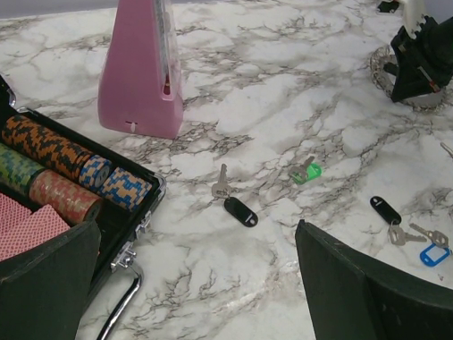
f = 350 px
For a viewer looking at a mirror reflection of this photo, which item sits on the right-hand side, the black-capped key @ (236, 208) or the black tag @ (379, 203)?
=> the black-capped key
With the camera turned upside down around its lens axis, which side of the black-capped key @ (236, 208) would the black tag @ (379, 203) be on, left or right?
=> left
